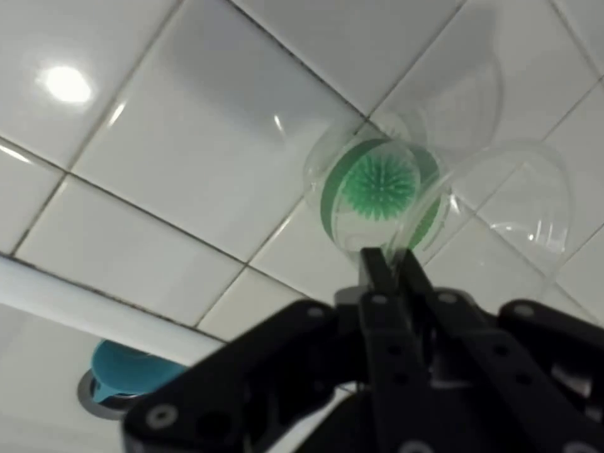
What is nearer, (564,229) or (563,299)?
(564,229)

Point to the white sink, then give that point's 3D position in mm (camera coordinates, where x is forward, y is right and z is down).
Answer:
(9, 352), at (500, -315, 136)

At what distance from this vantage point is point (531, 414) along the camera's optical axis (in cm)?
7.7

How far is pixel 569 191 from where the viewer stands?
12.72 inches

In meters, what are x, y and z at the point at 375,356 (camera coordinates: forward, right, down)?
(0.096, 0.015, 0.027)

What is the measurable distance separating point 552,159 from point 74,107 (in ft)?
0.933

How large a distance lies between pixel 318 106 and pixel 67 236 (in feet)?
0.489

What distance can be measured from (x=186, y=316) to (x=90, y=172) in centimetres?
10.8

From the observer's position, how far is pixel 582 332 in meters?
0.111

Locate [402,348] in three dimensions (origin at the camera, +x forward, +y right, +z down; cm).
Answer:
(9.8, 2.1, 2.6)

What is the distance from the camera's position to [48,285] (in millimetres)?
252

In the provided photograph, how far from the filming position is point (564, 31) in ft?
0.858

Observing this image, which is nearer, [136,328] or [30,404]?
[136,328]

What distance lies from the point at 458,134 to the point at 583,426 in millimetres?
226

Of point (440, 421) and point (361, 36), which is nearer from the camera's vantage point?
point (440, 421)

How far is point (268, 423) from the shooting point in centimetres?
10.3

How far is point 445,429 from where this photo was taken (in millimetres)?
74

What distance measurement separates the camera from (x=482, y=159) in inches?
11.26
